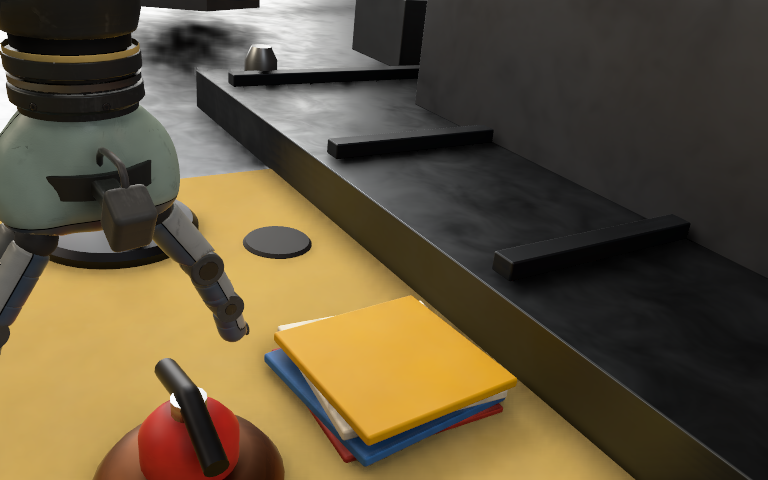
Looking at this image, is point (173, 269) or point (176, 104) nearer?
point (173, 269)

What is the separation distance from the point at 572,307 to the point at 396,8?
825 millimetres

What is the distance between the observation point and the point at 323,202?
31.27 inches

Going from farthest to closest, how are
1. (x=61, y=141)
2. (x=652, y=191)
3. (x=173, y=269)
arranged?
(x=652, y=191), (x=173, y=269), (x=61, y=141)

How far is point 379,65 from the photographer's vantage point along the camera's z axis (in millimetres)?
1267

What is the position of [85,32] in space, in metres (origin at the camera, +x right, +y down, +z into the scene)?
(-0.127, -0.088, 0.297)

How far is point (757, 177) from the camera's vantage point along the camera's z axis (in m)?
0.62

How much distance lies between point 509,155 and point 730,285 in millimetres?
334

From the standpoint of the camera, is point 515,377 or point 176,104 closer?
point 515,377

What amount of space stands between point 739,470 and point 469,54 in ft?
2.14

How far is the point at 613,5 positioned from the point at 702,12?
0.338 ft

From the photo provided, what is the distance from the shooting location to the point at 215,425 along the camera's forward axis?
389 millimetres

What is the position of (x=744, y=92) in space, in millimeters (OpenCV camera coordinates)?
(317, -130, 617)

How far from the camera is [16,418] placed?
45.6 centimetres

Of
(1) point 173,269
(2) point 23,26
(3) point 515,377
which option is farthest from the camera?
(1) point 173,269

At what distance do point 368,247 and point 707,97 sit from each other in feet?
1.16

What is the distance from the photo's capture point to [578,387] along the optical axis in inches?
19.52

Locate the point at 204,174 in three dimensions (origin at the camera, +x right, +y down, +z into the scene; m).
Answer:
(-0.224, -0.082, 0.876)

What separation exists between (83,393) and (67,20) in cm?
28.7

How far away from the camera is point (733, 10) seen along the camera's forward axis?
614 millimetres

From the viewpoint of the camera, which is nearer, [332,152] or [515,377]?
[515,377]

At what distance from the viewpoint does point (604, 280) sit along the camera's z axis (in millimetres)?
593

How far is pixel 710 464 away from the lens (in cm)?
41.3
